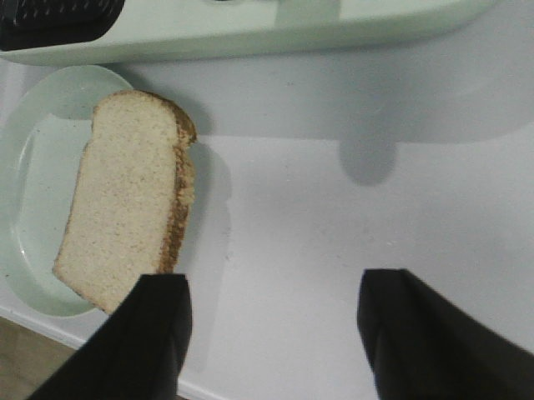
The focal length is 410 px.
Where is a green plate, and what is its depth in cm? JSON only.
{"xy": [45, 135], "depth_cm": 34.7}
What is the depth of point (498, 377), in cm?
6.4
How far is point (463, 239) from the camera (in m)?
0.203
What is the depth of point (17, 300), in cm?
34.4
